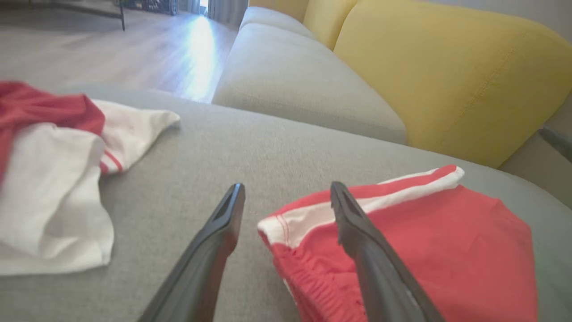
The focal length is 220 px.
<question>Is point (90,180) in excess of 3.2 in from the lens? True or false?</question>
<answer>True.</answer>
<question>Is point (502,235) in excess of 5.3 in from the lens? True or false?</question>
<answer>True.</answer>
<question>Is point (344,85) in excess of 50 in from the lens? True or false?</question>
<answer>False.</answer>
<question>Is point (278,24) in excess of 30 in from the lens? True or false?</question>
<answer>True.</answer>
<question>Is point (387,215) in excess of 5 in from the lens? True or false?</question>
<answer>True.</answer>
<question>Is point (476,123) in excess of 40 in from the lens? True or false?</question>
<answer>False.</answer>
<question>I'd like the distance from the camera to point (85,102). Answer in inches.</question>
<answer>7.1 in.</answer>
